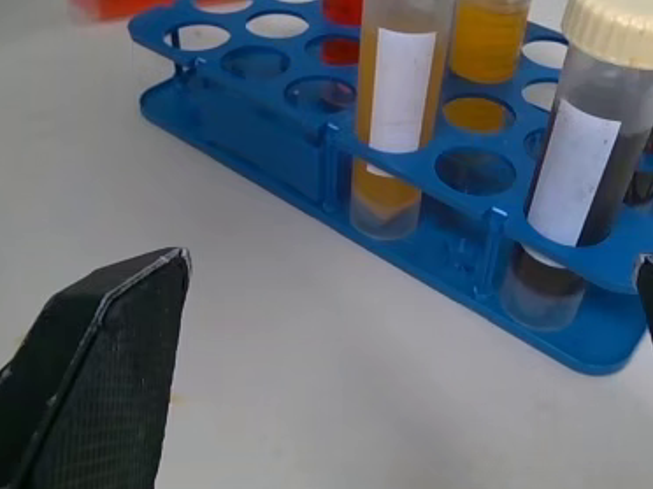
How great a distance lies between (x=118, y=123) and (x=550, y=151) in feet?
0.706

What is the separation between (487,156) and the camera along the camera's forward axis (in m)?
0.251

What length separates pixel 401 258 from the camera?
26.6cm

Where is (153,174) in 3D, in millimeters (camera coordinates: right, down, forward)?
(-76, -31, 309)

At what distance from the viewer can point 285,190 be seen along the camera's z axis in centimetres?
29.3

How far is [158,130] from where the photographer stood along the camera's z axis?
1.089 feet

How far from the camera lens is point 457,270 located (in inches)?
10.25

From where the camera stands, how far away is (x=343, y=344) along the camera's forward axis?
0.245 meters

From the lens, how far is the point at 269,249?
0.279 metres

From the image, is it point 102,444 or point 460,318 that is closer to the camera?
point 102,444

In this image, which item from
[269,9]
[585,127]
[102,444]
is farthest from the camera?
[269,9]

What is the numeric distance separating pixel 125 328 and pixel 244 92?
0.686 ft

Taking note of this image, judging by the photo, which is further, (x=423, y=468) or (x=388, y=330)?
(x=388, y=330)

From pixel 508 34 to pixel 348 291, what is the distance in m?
0.119

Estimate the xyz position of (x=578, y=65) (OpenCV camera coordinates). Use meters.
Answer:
(0.066, -0.047, 0.180)

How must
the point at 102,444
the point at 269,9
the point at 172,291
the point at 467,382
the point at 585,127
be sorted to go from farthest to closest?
the point at 269,9, the point at 467,382, the point at 585,127, the point at 172,291, the point at 102,444

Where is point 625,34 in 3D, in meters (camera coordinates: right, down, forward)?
(0.073, -0.051, 0.165)

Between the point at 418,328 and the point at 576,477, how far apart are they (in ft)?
0.239

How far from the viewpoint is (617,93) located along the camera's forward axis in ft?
0.577

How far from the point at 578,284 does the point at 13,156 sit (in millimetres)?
244

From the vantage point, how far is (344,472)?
0.208 m

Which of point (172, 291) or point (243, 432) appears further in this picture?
point (243, 432)

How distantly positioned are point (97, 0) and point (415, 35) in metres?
0.248
